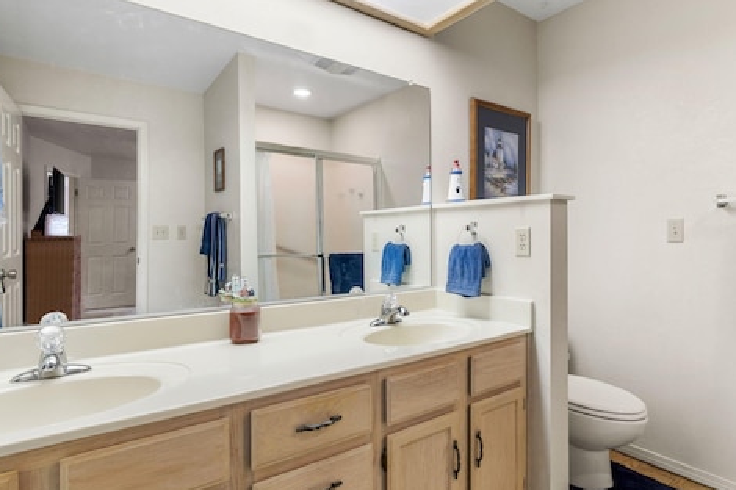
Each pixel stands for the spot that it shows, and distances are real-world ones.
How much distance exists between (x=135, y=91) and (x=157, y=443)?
108 cm

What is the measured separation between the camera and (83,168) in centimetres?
137

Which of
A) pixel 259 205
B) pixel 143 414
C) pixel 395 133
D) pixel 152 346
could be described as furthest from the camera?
pixel 395 133

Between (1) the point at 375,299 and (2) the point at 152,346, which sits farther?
(1) the point at 375,299

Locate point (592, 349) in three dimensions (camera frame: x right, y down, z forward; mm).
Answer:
(1274, 592, 2294)

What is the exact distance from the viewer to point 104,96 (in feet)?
4.58

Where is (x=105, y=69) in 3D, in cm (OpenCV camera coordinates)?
(-78, -53, 139)

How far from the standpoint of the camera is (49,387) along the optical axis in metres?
1.08

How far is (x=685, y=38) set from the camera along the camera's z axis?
1.94 metres

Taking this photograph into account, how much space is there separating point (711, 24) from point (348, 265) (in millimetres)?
1989

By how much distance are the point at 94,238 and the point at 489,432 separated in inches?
55.8

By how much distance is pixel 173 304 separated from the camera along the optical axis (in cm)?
147

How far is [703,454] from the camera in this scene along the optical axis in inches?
72.3

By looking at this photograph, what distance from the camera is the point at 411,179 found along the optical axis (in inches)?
81.4

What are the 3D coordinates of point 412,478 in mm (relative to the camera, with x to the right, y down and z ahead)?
(138, 697, 1253)

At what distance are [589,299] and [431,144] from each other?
1.25 meters

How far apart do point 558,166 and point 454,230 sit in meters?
0.98

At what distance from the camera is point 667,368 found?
197 centimetres

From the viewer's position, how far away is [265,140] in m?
1.68

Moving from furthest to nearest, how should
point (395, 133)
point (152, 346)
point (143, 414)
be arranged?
point (395, 133) → point (152, 346) → point (143, 414)

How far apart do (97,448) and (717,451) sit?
7.79ft

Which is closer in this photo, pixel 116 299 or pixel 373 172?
pixel 116 299
